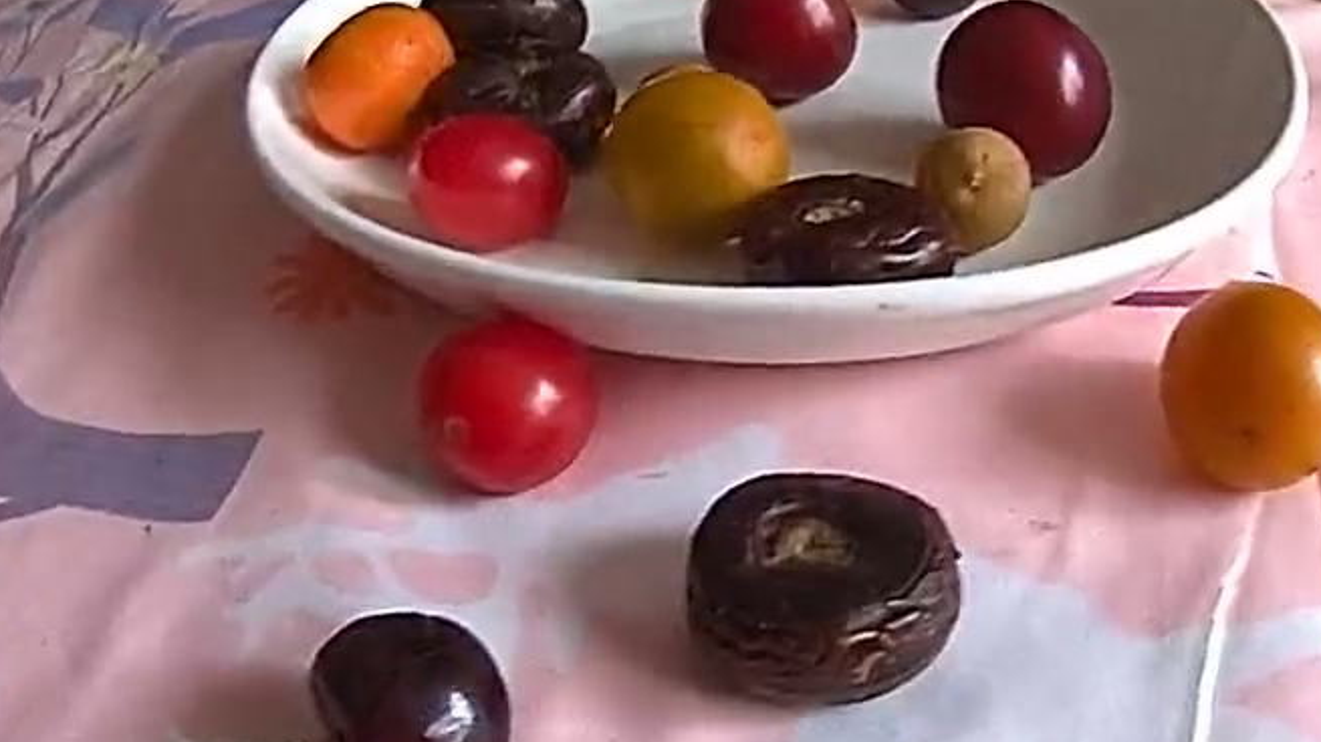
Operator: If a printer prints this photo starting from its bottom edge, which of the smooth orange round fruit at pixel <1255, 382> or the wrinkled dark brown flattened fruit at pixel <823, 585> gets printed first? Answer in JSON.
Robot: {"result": "the wrinkled dark brown flattened fruit"}
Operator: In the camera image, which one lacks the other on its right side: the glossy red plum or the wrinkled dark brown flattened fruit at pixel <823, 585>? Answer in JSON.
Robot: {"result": "the wrinkled dark brown flattened fruit"}
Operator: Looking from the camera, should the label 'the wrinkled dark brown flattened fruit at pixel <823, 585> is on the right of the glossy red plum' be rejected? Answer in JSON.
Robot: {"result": "no"}
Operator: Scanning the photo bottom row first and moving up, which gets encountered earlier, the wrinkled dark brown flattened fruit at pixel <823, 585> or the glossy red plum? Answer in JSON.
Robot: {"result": "the wrinkled dark brown flattened fruit"}
